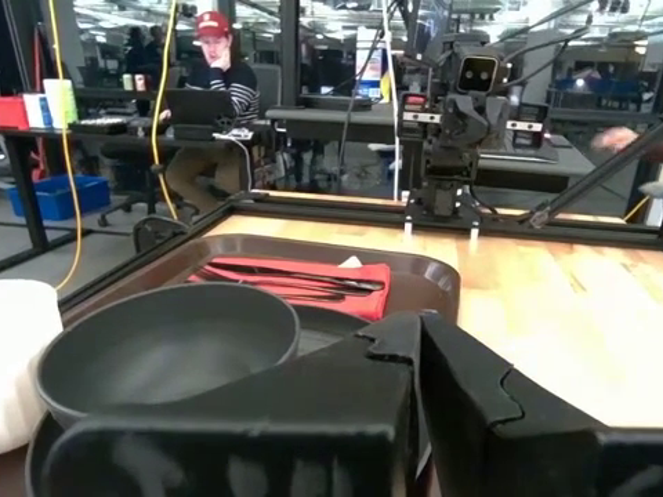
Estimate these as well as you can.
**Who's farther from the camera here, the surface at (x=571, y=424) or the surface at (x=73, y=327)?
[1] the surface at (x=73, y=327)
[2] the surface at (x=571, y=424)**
1

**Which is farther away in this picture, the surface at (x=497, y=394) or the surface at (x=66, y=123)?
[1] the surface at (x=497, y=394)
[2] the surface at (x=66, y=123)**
2

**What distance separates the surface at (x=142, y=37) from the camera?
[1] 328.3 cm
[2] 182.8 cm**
1

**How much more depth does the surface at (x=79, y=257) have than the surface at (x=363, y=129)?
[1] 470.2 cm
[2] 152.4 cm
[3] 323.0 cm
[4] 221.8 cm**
2

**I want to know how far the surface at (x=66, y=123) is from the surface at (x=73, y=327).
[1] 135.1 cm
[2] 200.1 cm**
2

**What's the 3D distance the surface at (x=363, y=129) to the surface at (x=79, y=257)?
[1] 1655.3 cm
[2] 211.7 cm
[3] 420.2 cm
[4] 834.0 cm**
2

